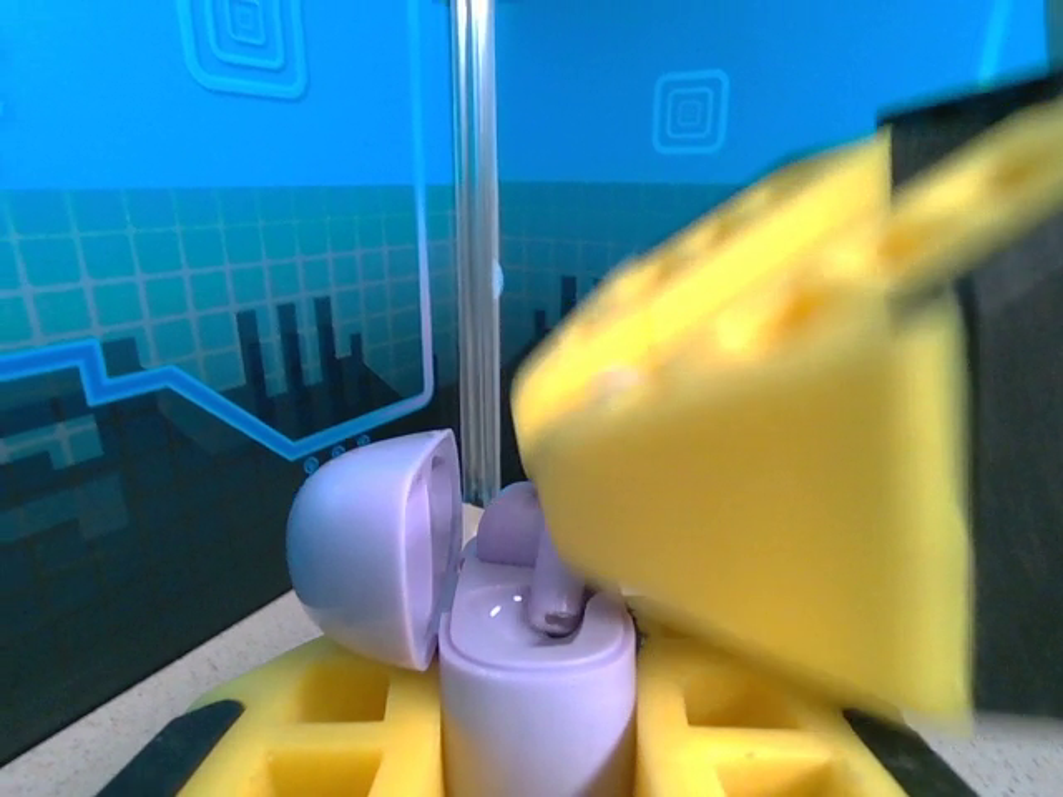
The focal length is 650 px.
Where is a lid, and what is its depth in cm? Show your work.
Position in the image: (374, 522)
Edges: (374, 444), (374, 658)
Apparent span = 658 − 444 = 214 px
True span ≈ 2.1 cm
Depth = focal length × true span / apparent span = 650 × 2.1 / 214 = 6.4 cm
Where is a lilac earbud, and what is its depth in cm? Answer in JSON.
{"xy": [510, 535], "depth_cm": 7.7}
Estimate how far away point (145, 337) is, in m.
0.508
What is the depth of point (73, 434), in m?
0.476
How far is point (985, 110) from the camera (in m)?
0.091
